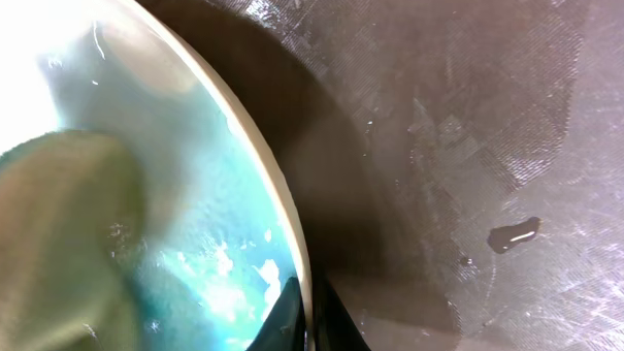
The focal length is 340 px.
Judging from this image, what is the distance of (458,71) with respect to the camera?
0.237 ft

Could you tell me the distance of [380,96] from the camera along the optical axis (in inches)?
3.13

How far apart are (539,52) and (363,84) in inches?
1.42

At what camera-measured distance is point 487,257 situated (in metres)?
0.081

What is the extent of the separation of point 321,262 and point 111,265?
0.269 feet

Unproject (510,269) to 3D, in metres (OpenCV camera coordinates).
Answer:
(0.048, 0.023, 0.081)

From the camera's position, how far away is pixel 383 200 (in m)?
0.086

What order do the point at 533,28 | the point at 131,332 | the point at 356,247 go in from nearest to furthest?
the point at 533,28 → the point at 356,247 → the point at 131,332

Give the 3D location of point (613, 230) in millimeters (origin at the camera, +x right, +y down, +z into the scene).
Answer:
(64, 12, 71)

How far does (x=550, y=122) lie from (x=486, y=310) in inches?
1.91

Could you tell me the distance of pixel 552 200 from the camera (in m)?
0.073

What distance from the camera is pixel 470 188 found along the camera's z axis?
0.257ft

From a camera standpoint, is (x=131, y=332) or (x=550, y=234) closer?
(x=550, y=234)

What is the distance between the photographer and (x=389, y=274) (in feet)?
0.301

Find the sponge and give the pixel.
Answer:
(55,234)

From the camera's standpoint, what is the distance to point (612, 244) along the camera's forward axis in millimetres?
72

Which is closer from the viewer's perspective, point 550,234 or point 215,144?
point 550,234

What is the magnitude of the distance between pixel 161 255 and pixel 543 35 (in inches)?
4.91
